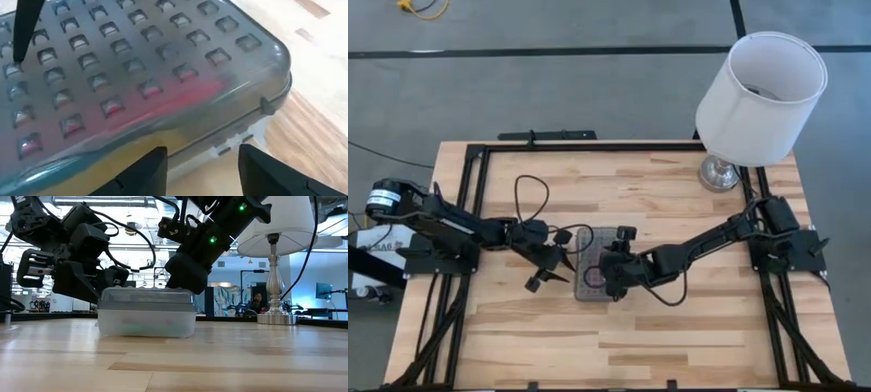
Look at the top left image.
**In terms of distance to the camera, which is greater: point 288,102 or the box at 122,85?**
Point 288,102.

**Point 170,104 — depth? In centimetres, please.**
Approximately 11 cm.

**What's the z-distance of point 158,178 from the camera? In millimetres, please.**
Approximately 82 mm.

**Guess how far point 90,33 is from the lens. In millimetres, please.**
Approximately 145 mm.

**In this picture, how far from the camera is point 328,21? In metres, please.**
Approximately 0.23 m.

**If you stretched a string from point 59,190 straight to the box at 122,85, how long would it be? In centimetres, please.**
Approximately 5 cm.

